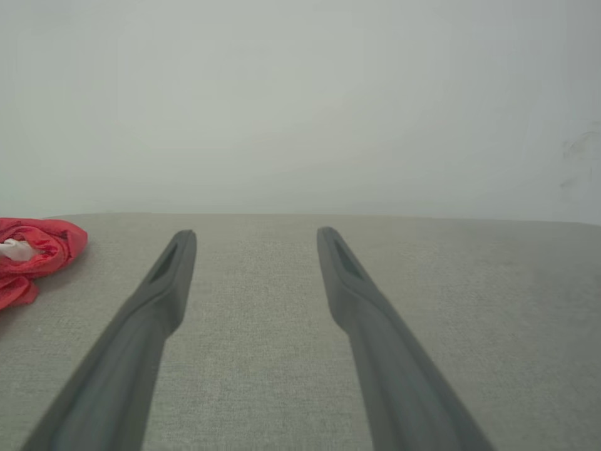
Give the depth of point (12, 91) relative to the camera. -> roughly 522 millimetres
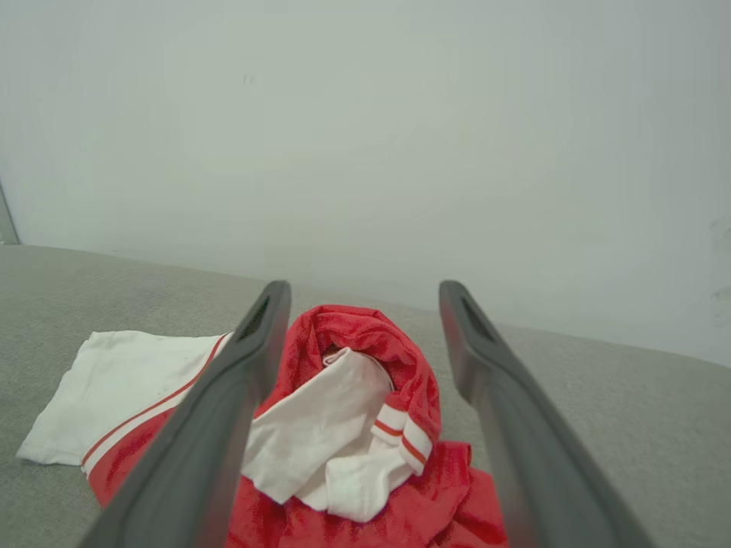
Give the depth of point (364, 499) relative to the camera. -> roughly 187 millimetres
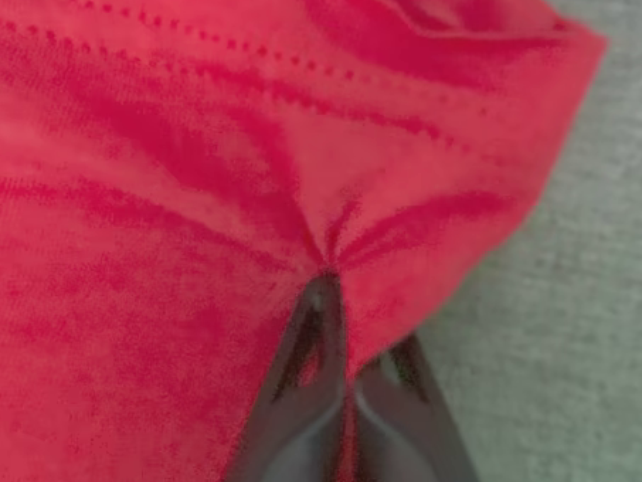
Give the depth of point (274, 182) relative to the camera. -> roughly 111 millimetres
